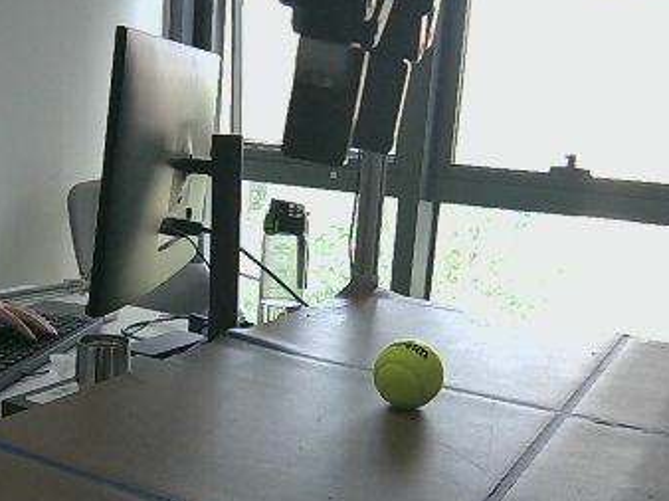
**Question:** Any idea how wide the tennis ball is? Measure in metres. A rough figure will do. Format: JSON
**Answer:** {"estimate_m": 0.06}

